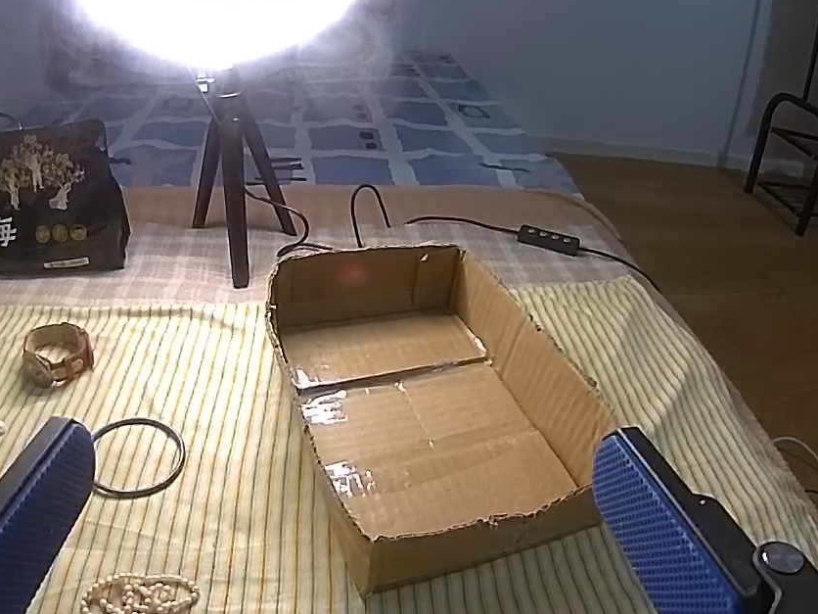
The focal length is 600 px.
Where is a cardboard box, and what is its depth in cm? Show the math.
Position in the image: (456, 430)
Opposite edges: (307, 435), (562, 354)
Apparent size = √((562 - 307)² + (435 - 354)²) = 268 px
Real size ≈ 18.1 cm
Distance from the camera = focal length × real size / apparent size = 600 × 18.1 / 268 = 40.5 cm
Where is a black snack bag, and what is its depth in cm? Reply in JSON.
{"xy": [31, 200], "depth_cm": 52.8}
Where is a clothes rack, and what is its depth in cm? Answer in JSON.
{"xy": [809, 143], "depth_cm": 151.5}
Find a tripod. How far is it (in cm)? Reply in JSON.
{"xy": [233, 129], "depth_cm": 55.0}
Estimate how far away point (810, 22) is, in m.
1.657
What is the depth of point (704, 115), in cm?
187.9
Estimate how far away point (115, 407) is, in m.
0.405
